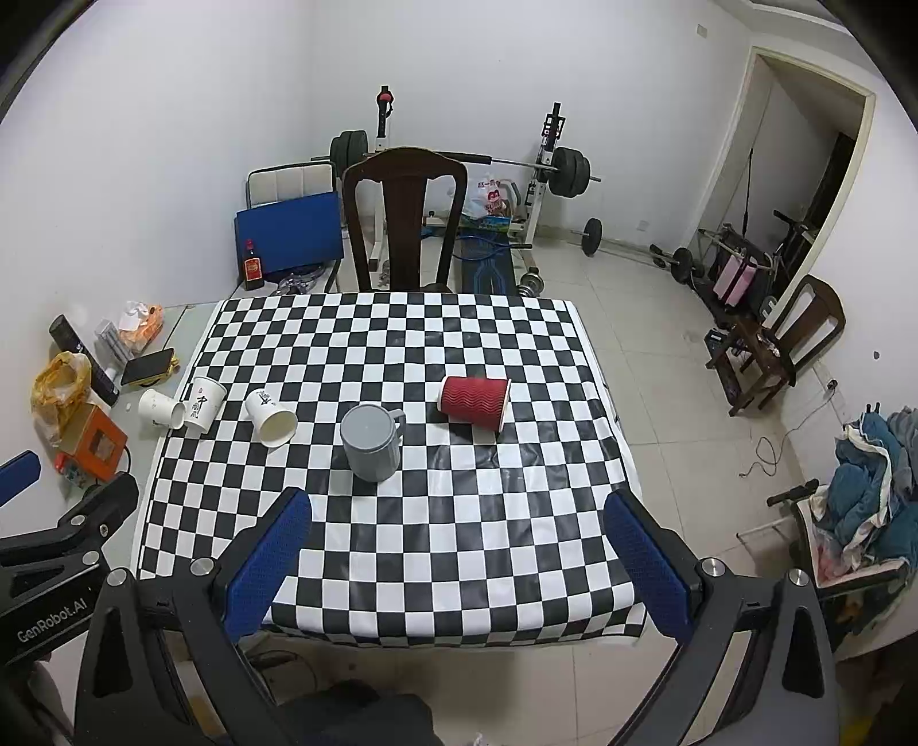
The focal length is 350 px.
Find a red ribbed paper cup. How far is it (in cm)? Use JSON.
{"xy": [470, 400], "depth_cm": 55.2}
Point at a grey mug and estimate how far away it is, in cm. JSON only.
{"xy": [371, 431], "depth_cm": 46.1}
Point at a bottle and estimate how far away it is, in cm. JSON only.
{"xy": [250, 265], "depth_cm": 115.9}
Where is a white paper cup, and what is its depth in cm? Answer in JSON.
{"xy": [275, 423], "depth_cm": 51.4}
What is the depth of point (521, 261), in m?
2.170
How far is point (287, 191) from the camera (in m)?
1.164
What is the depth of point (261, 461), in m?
0.512
